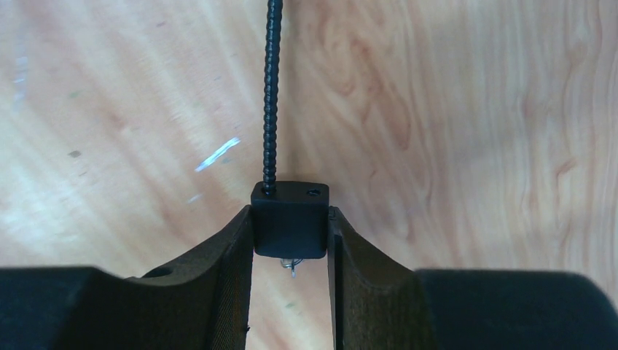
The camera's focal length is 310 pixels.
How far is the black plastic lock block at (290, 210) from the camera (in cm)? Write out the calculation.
True size: about 3.5 cm
Edges: (290, 181), (290, 258)
Size in pixels = 258 - 181 = 77 px
Distance = focal length * true size / size in pixels = 310 * 3.5 / 77 = 14.1 cm
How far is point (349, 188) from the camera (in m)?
0.157
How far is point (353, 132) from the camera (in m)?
0.143
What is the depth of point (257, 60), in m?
0.130
